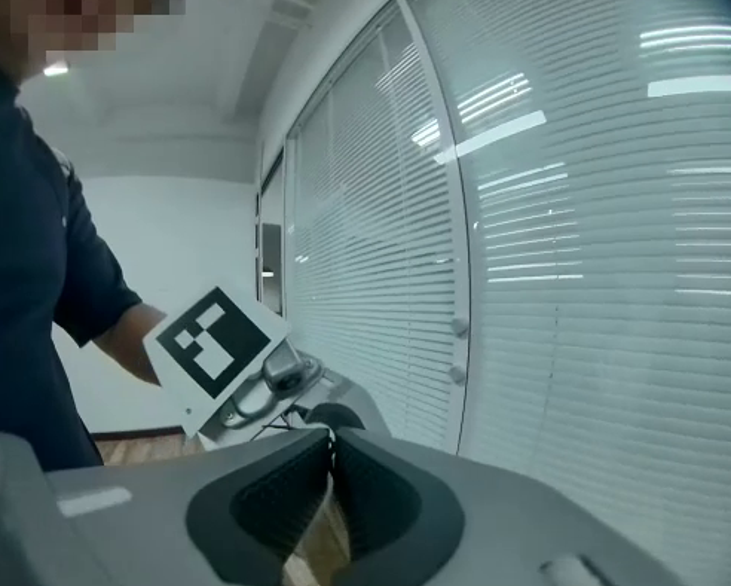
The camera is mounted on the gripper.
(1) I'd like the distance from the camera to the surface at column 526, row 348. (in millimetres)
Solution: Maybe 350 millimetres.
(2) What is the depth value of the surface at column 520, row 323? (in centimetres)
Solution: 36.4 centimetres.
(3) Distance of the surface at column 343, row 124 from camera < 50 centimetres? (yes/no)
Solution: No
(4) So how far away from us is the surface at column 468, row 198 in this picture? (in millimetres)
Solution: Roughly 445 millimetres from the viewpoint.
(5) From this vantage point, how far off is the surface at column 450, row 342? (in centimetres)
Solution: Somewhere near 47.2 centimetres.
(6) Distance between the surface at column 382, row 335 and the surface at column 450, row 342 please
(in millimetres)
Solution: Around 222 millimetres, point to point.
